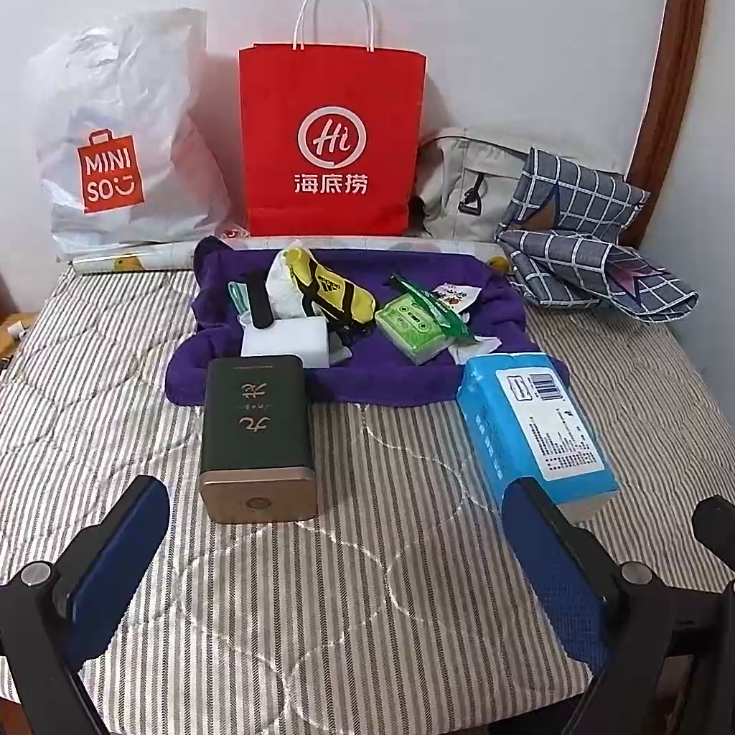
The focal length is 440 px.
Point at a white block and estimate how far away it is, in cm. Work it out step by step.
Location: (286, 339)
Opposite edges: (241, 347), (326, 341)
Size in the image = √((326 − 241)² + (347 − 341)²) = 85 px
True size ≈ 8.0 cm
Depth = focal length × true size ÷ size in the image = 440 × 8.0 ÷ 85 = 41.4 cm
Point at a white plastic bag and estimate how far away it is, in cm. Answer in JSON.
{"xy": [128, 148], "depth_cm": 43.6}
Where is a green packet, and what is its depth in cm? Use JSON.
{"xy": [415, 324], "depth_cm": 44.0}
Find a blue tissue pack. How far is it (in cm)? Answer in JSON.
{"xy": [537, 428], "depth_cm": 32.3}
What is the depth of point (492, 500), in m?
0.34
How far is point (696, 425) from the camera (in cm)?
41.2
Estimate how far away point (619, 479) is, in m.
0.36
